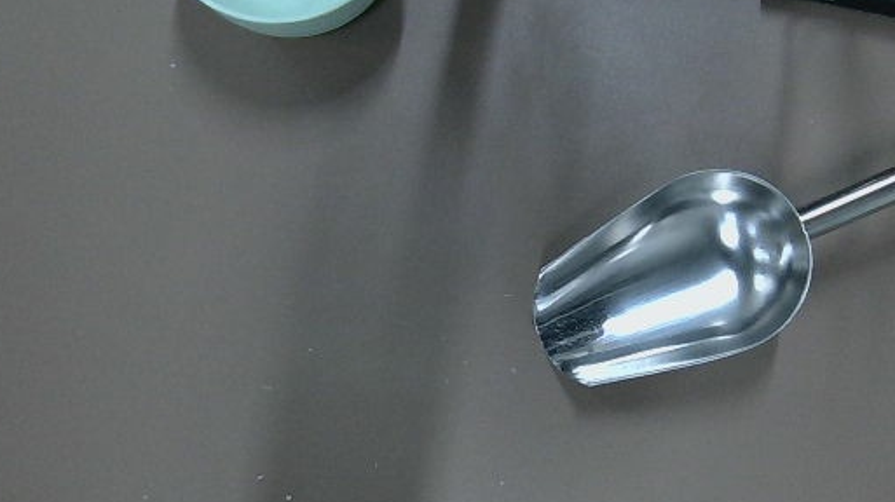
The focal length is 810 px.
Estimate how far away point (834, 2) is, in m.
0.47
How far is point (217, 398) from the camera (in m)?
0.45
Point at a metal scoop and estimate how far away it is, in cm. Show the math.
Location: (696, 276)
Opposite edges: (733, 172), (784, 324)
Size in pixels = √((784 - 733)² + (324 - 172)²) = 160 px
Actual size ≈ 8.4 cm
Distance = focal length × actual size / size in pixels = 810 × 8.4 / 160 = 42.5 cm
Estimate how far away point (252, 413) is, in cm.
45.2
